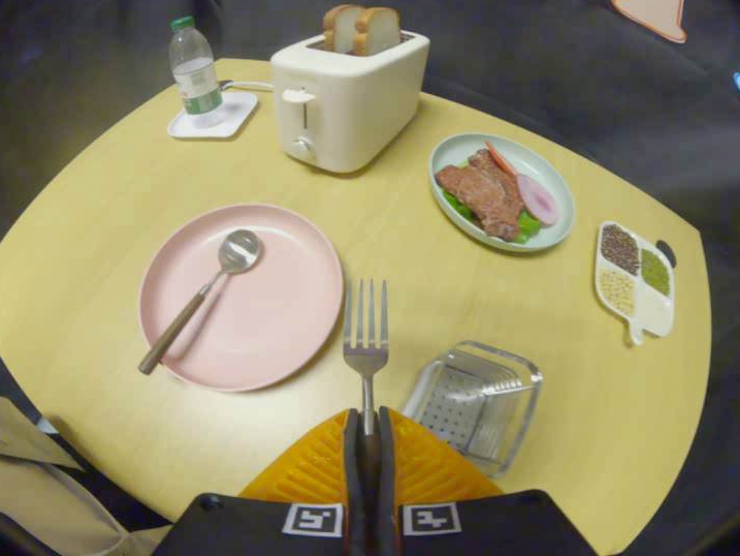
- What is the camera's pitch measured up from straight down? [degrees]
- 24°
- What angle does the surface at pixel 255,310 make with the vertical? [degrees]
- 90°
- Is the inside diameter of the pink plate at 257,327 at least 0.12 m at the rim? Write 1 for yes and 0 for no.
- 1
